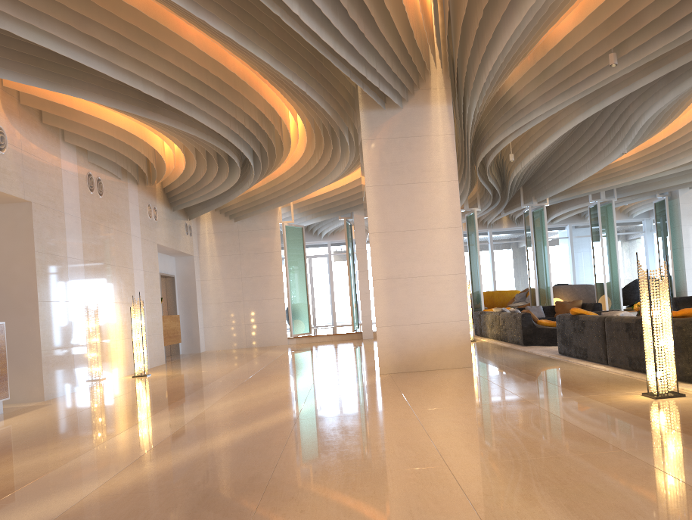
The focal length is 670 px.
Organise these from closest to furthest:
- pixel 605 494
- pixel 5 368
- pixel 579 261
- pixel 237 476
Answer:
pixel 605 494
pixel 237 476
pixel 5 368
pixel 579 261

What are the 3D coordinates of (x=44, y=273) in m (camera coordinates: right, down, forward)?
(-4.03, 0.19, 9.19)

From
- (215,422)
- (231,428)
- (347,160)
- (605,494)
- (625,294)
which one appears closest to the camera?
(605,494)

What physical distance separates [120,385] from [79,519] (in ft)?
23.9

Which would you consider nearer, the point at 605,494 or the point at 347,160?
the point at 605,494

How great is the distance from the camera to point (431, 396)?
6.42 m

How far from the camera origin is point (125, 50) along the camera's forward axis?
7040 mm

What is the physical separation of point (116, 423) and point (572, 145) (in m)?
11.4

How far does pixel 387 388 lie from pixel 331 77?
401 cm

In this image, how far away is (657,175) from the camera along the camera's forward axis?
1615 centimetres

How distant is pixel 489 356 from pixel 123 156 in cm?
726

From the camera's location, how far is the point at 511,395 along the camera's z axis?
6.04 metres

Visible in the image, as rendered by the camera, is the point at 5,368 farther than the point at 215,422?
Yes

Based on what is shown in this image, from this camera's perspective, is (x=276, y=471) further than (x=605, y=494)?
Yes

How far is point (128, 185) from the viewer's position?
43.2 feet

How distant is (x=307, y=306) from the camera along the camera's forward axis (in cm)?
1955

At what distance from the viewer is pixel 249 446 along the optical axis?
184 inches

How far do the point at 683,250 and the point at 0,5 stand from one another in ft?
58.6

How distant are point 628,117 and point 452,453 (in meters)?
9.21

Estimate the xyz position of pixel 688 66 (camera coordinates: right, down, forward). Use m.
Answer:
(4.45, -2.51, 8.63)

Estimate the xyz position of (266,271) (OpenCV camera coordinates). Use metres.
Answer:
(-2.20, 0.32, 18.79)

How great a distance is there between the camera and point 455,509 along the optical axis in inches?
114

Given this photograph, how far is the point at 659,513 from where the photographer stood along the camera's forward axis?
2.60m
